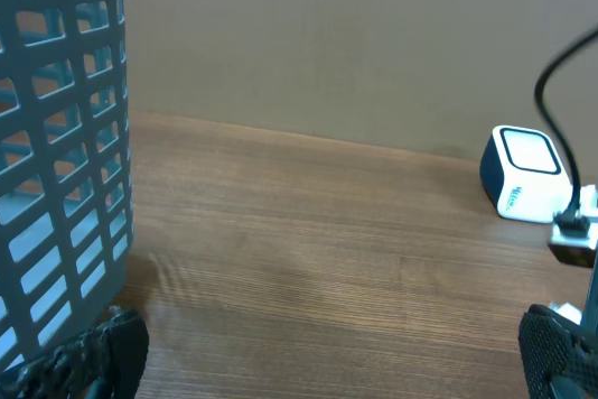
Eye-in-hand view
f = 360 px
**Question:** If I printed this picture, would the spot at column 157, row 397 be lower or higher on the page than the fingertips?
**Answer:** lower

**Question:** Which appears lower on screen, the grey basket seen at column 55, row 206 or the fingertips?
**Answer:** the fingertips

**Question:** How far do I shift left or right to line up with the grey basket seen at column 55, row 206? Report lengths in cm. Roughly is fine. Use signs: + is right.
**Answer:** -15

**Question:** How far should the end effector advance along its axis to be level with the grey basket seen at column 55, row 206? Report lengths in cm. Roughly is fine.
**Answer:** 10

